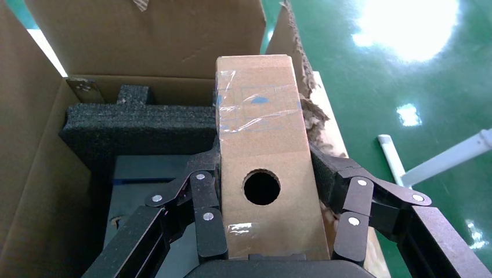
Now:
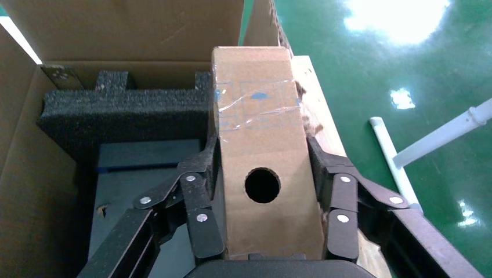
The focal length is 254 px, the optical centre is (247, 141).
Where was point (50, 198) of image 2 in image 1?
[66, 208]
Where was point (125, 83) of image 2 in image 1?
[145, 98]
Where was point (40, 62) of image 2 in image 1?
[66, 75]
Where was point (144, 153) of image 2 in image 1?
[159, 166]
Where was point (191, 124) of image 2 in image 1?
[207, 140]
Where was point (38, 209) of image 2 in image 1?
[55, 219]
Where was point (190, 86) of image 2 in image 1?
[208, 103]
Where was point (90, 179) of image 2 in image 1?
[103, 188]
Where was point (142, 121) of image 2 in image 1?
[160, 135]
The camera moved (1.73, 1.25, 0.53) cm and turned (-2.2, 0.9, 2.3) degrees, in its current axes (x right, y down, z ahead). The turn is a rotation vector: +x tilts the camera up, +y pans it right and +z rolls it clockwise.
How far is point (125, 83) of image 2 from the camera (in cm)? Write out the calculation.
Same point in image 1: (145, 98)
Lens distortion: small
With the camera's turn undone = (145, 98) rotated by (2.2, -0.9, -2.3) degrees = (138, 92)
Parallax in x = 138 − 125 = 13 px
Pixels from centre = 138 − 247 = -109 px
Depth = (focal length × move right − pixels from centre × move ahead) ÷ parallax = (254 × 1.73 − (-109) × 0.53) ÷ 13 = (439.42 − (-57.77)) ÷ 13 = 497.19 ÷ 13 = 38.2 cm
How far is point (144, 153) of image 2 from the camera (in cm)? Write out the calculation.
Same point in image 1: (159, 166)
Lens distortion: small
With the camera's turn undone = (159, 166) rotated by (2.2, -0.9, -2.3) degrees = (156, 160)
Parallax in x = 156 − 144 = 12 px
Pixels from centre = 156 − 247 = -91 px
Depth = (focal length × move right − pixels from centre × move ahead) ÷ parallax = (254 × 1.73 − (-91) × 0.53) ÷ 12 = (439.42 − (-48.23)) ÷ 12 = 487.65 ÷ 12 = 40.6 cm
